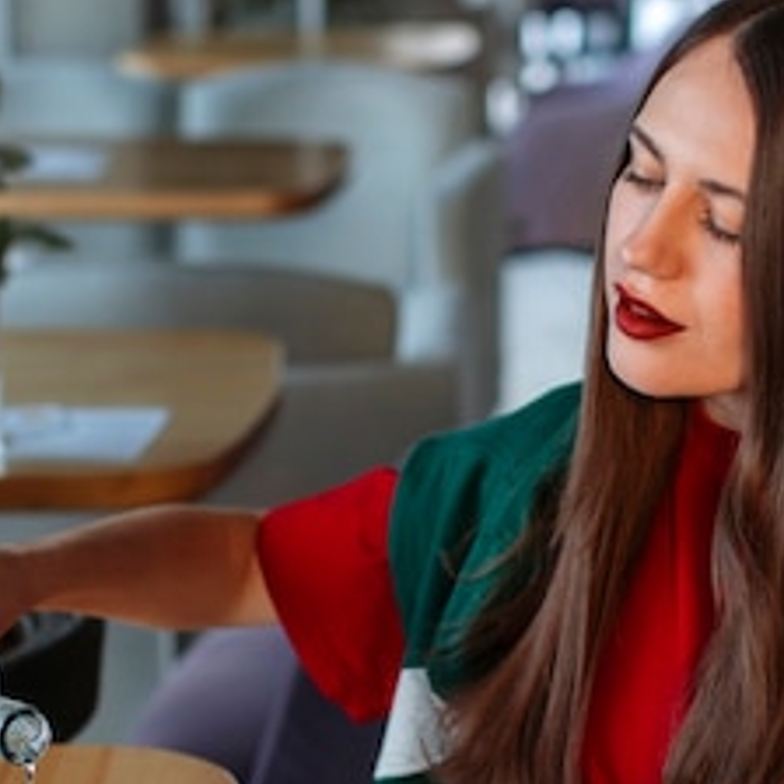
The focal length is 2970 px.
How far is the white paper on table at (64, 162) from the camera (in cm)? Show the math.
Endpoints: (26, 162), (107, 164)
True size ≈ 13.8 cm
Size in the image = √((107 - 26)² + (164 - 162)²) = 81 px
Distance = focal length × true size / size in the image = 2970 × 13.8 / 81 = 506.0 cm
